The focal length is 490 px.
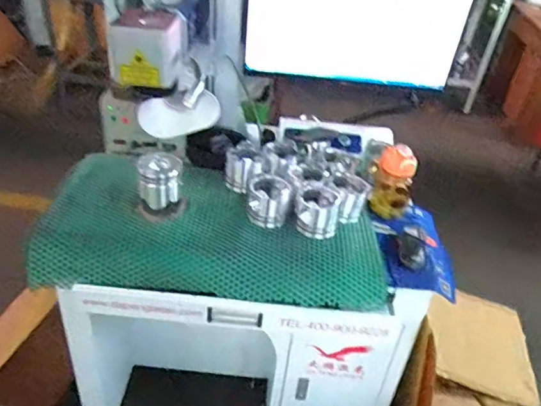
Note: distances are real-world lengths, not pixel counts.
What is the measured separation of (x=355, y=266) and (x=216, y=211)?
13.14 inches

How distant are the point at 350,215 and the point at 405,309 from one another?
0.777 ft

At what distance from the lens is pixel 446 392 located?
164.1cm

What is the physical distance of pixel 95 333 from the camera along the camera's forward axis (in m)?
1.408

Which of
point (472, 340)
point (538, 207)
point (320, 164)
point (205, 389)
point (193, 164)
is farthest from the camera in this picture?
point (538, 207)

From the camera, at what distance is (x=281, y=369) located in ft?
3.803

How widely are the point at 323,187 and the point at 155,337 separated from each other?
2.539ft

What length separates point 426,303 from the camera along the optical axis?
1033 millimetres

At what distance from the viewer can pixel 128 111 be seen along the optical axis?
1.242 metres

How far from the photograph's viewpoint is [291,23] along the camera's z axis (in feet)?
4.016

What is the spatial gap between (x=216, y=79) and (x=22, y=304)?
110.1 centimetres

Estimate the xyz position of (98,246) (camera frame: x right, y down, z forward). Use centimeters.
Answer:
(-35.7, 9.0, 101.8)

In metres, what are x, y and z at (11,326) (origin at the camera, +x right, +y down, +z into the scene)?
(-0.874, 0.415, 1.648)

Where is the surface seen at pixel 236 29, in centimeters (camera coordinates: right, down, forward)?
(-7.8, -40.2, 113.6)

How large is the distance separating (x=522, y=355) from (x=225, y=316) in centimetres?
135.5

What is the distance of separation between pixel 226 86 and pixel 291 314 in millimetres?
585

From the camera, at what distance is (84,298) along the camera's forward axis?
0.937 metres

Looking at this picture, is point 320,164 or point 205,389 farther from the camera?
point 205,389

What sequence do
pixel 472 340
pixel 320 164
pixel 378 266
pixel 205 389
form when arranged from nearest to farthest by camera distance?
pixel 378 266
pixel 320 164
pixel 205 389
pixel 472 340

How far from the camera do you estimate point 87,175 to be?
3.984 ft

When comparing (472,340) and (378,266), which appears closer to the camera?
(378,266)

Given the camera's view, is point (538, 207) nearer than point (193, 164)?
No

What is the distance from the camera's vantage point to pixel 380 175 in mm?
1192
